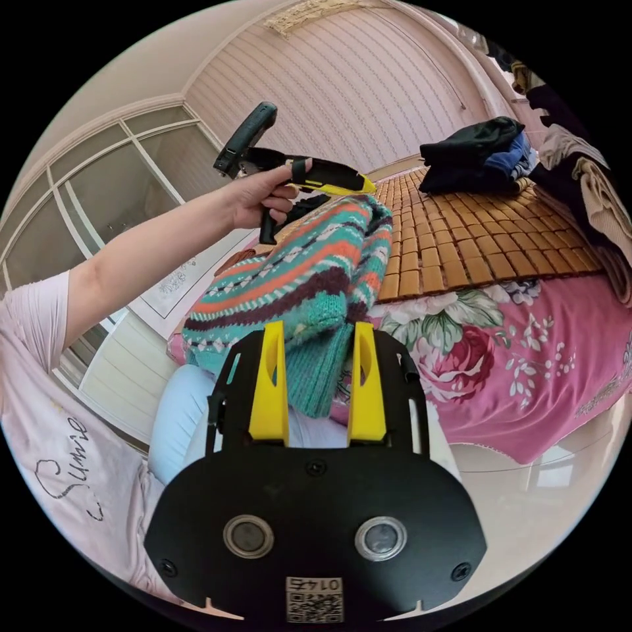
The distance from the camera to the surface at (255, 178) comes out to 7.3 in.
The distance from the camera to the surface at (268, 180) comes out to 7.3 in.
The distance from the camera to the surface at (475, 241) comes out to 6.3 in.
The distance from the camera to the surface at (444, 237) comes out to 7.7 in.
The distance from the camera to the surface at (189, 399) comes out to 14.1 in.
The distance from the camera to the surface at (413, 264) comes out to 7.6 in.
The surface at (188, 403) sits 13.9 in from the camera.
